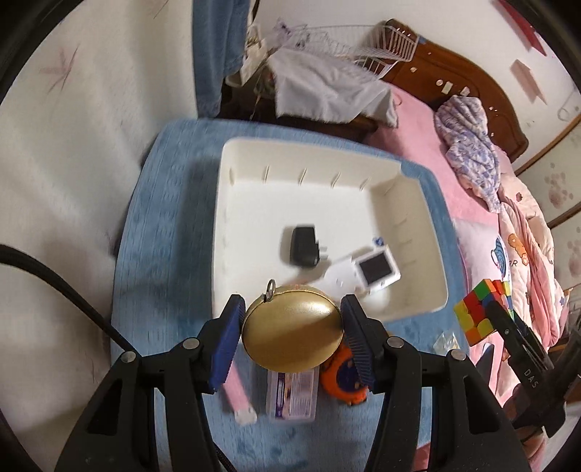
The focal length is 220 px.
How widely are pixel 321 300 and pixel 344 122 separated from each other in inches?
33.37

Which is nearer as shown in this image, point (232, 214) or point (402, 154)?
point (232, 214)

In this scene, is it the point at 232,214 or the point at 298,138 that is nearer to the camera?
the point at 232,214

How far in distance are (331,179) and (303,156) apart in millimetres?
77

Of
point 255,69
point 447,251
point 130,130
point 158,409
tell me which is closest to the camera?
point 158,409

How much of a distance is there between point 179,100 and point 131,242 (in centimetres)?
29.3

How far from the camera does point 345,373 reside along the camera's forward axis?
24.2 cm

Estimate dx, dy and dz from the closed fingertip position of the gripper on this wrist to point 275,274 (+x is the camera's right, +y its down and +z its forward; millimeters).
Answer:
(-22, 9, 170)

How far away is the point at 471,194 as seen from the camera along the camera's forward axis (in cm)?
75.1

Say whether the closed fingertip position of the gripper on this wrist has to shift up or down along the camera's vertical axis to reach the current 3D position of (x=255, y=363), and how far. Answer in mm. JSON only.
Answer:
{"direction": "down", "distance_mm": 121}

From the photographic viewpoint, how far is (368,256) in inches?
12.56

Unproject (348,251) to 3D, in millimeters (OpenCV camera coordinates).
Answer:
(88, 14, 341)

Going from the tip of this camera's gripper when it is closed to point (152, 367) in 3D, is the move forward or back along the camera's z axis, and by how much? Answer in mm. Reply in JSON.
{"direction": "back", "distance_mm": 69}

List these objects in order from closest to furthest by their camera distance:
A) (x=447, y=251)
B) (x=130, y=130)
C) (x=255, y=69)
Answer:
(x=130, y=130), (x=447, y=251), (x=255, y=69)

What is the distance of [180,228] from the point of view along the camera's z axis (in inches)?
11.42

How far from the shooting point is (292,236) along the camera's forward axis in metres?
0.326

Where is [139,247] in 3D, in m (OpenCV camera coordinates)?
(-0.216, 0.008, 0.265)

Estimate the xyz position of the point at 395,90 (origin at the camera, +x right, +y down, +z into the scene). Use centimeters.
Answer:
(52.3, -76.2, 83.3)

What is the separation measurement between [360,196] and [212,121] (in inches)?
12.55

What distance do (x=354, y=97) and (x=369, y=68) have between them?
306mm

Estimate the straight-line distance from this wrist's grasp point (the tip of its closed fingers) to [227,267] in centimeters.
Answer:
17.7

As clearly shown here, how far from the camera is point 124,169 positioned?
0.256 m

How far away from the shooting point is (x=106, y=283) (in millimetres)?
230

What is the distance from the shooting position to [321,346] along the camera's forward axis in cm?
10.4

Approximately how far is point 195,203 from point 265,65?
0.646 metres

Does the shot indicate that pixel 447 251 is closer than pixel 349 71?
Yes

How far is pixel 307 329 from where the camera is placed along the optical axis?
0.101 m
